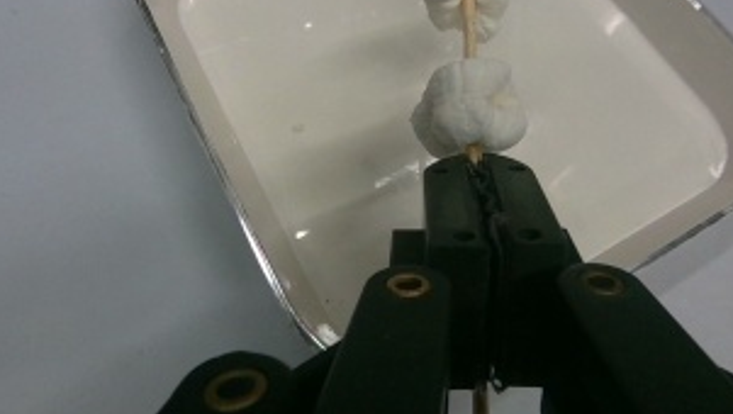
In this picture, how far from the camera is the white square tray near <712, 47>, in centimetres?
14.8 centimetres.
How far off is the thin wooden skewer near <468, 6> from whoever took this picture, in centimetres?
11.5 centimetres.
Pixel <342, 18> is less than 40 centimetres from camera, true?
Yes.
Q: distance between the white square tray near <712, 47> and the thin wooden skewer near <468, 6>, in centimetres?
8.9 centimetres.
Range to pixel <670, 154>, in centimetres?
14.8 centimetres.
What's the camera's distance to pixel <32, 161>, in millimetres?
137 millimetres.
